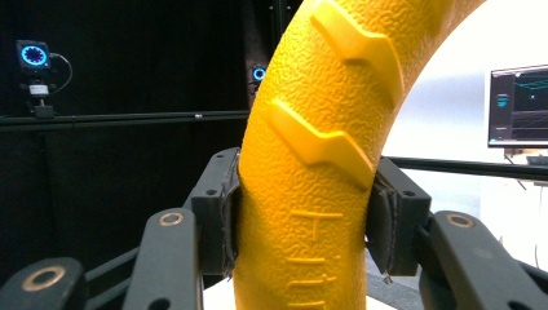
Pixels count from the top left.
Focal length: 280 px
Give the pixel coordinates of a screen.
[517, 106]
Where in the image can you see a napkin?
I don't see a napkin.
